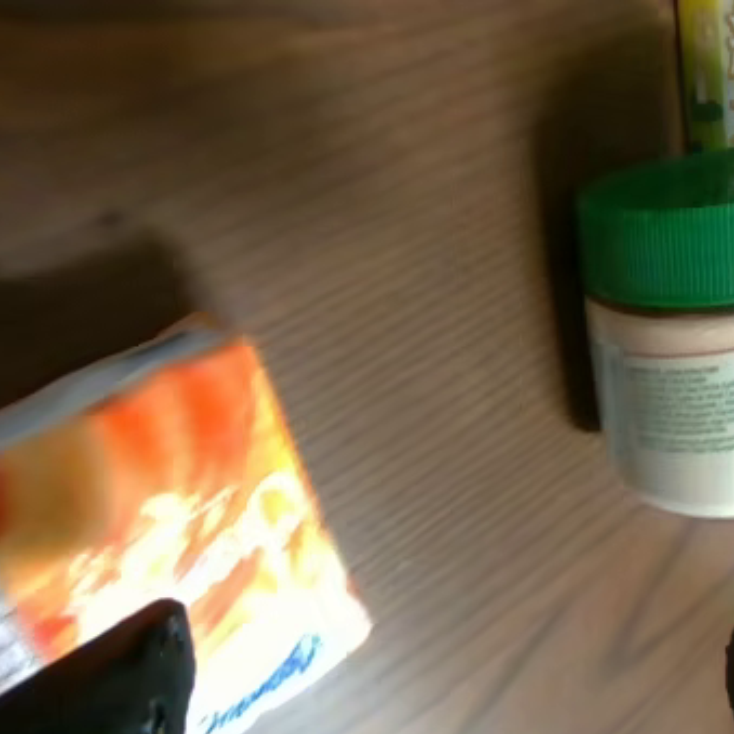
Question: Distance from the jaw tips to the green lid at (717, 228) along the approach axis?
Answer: 0.079 m

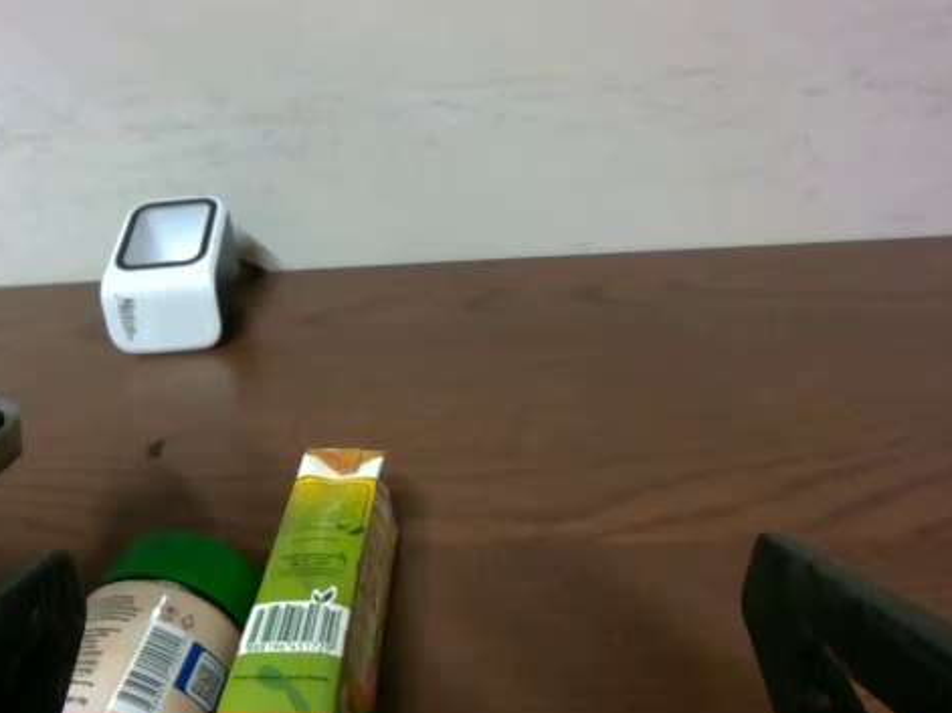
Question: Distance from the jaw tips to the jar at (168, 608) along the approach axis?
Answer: 0.094 m

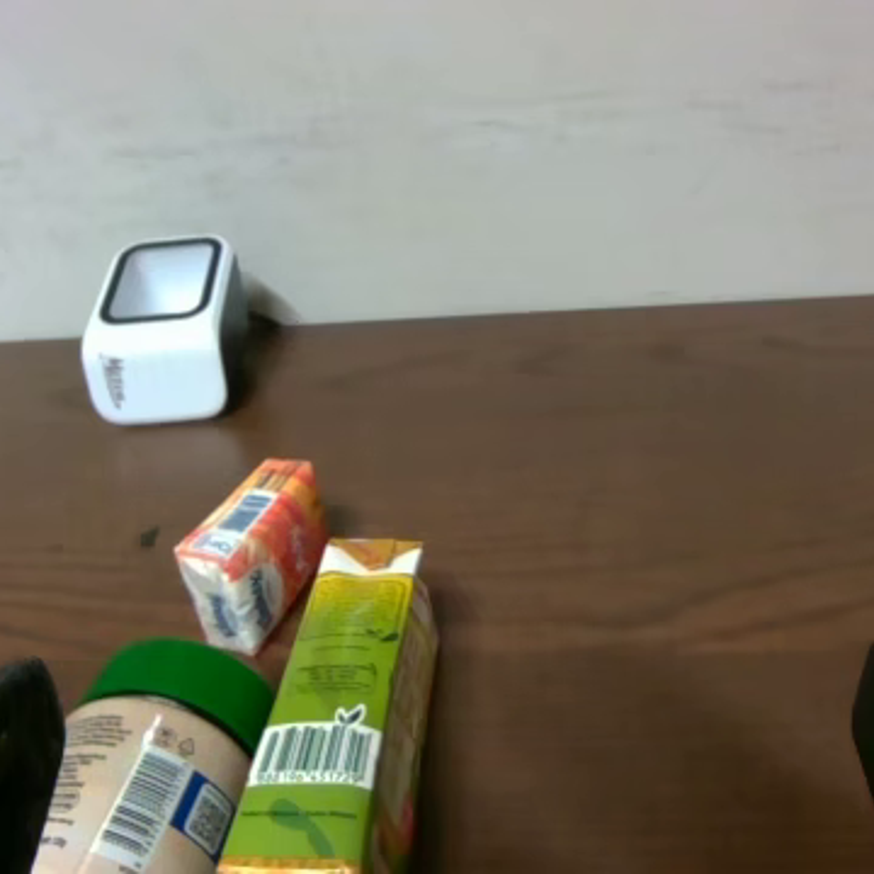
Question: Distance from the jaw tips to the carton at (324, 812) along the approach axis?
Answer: 0.072 m

